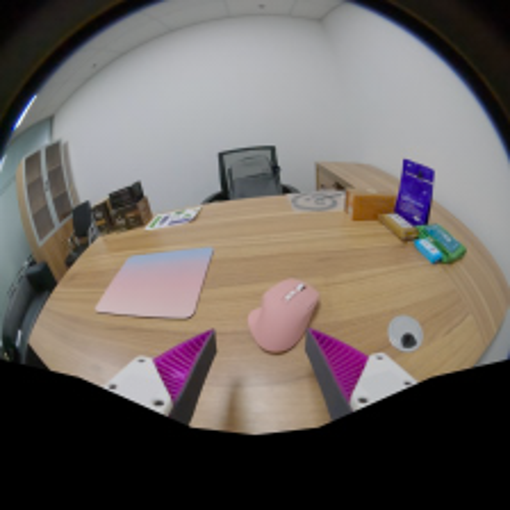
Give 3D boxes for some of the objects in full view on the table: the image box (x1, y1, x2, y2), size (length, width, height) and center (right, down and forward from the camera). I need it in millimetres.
- pink computer mouse: [248, 278, 319, 353], [108, 72, 39], [41, 82, 263] mm

